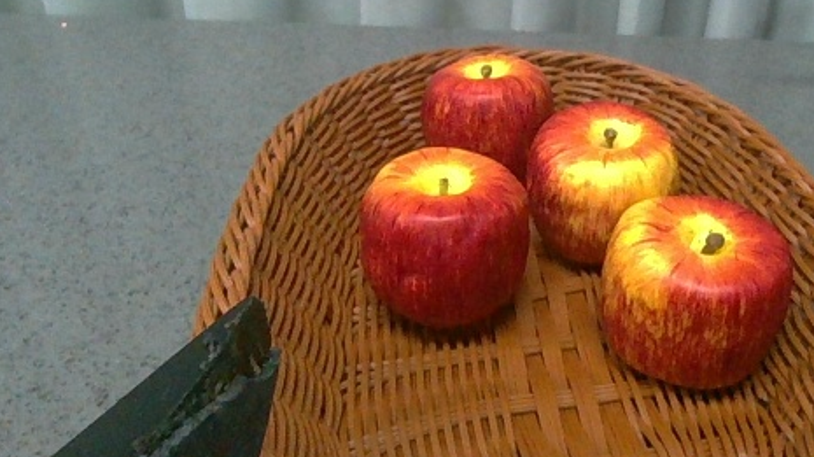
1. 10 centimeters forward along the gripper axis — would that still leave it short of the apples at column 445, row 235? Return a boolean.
true
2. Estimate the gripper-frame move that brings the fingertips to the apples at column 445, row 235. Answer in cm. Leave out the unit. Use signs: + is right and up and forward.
(-2.4, -8.3, 12.9)
